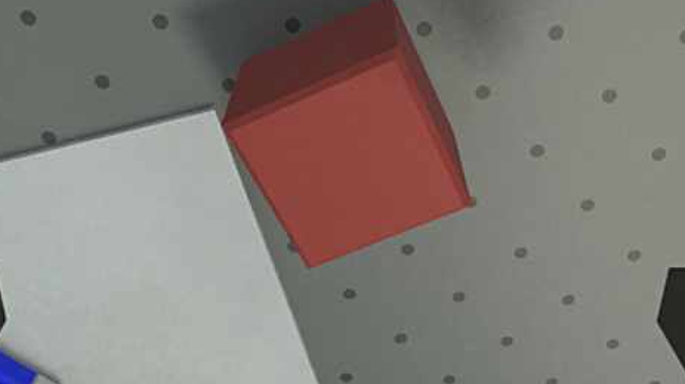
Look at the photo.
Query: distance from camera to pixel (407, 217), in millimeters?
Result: about 160 millimeters
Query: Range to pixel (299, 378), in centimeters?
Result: about 22.5 centimeters
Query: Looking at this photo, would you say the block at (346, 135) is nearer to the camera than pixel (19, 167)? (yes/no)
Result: yes
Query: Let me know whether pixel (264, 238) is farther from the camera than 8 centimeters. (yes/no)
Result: yes
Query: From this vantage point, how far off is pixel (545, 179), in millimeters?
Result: about 196 millimeters
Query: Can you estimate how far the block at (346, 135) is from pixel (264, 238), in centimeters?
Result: about 6.0 centimeters
